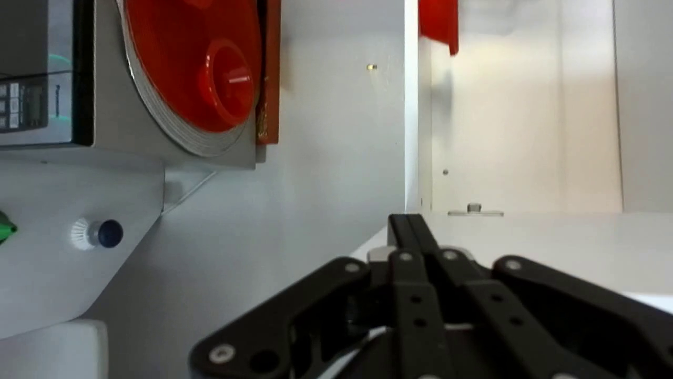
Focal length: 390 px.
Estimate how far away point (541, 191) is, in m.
0.772
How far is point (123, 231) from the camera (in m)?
0.922
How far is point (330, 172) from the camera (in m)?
0.927
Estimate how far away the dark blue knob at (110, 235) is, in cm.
79.3
